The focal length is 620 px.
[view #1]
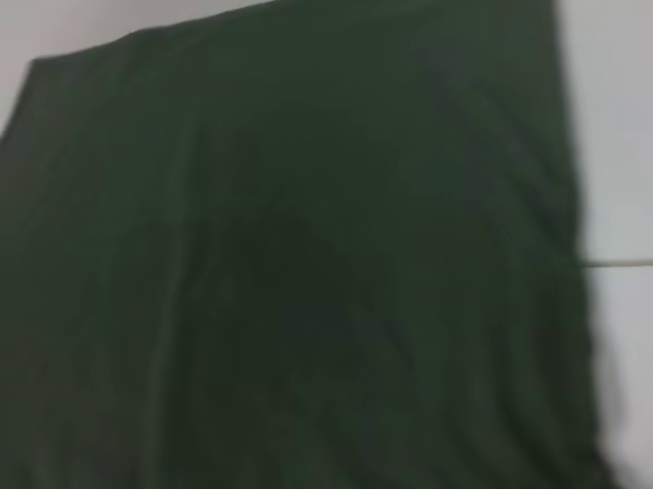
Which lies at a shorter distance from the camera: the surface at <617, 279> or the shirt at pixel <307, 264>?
the surface at <617, 279>

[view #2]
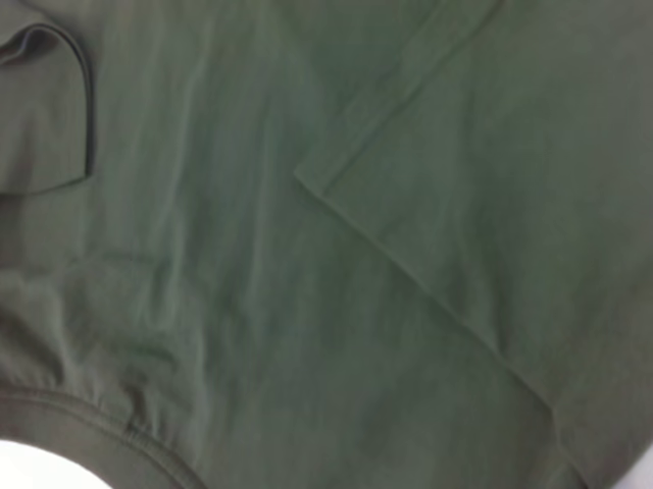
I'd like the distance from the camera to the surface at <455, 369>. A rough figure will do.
around 223 millimeters

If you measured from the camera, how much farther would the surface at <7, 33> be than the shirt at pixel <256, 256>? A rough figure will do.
around 134 millimeters

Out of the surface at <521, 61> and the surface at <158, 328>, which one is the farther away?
the surface at <158, 328>

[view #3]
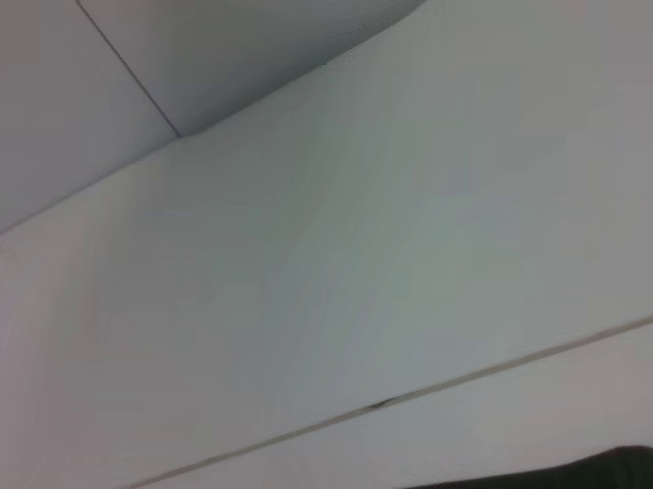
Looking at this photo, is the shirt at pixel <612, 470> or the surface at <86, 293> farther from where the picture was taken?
the surface at <86, 293>

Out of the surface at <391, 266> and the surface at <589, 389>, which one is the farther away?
the surface at <391, 266>

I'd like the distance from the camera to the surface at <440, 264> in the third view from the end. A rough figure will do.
around 361 millimeters

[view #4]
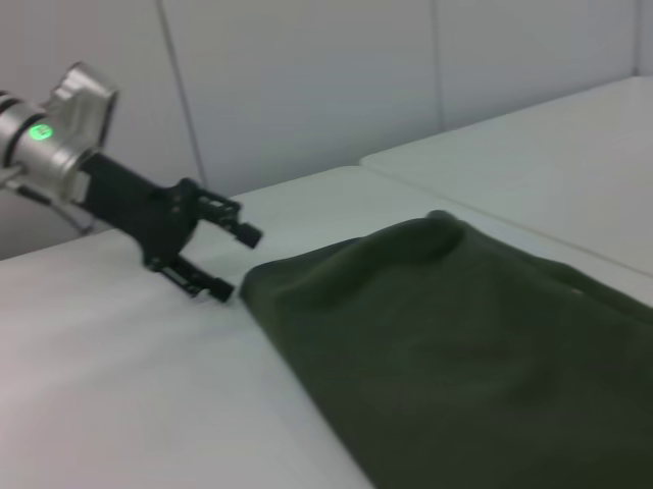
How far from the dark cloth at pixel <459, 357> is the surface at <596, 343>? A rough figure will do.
around 90 millimeters

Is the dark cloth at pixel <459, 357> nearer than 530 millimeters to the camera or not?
yes

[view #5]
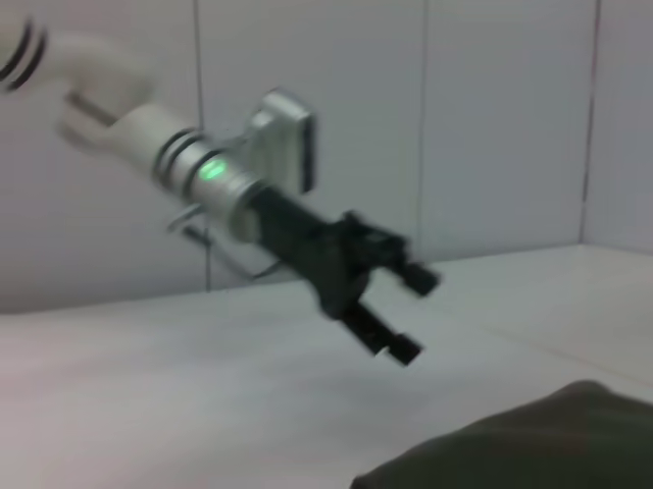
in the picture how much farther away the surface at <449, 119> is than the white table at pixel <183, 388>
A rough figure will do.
around 566 millimeters

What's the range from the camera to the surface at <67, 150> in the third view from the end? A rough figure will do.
around 914 millimeters

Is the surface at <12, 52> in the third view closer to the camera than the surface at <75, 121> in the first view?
no

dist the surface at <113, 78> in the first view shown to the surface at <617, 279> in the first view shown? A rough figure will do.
around 500 millimeters

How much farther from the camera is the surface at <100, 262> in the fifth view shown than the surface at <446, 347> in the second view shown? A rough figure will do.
626 millimeters

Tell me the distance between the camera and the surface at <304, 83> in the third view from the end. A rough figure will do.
around 822 millimeters

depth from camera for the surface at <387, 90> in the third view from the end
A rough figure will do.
around 652 millimeters

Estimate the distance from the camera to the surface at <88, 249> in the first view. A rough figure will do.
around 479 millimeters

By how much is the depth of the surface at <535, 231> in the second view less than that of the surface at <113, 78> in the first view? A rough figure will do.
394 millimeters

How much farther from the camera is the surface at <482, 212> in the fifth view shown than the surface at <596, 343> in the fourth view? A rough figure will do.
766 millimeters

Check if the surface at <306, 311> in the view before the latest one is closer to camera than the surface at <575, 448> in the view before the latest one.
no

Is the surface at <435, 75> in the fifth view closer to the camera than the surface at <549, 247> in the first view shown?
no

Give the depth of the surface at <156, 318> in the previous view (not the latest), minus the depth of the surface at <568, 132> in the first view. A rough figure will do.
156 millimeters

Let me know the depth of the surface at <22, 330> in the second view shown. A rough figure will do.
around 340 millimeters

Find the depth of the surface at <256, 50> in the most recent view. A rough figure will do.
around 913 millimeters

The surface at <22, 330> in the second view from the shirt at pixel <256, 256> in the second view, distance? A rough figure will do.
around 154 millimeters

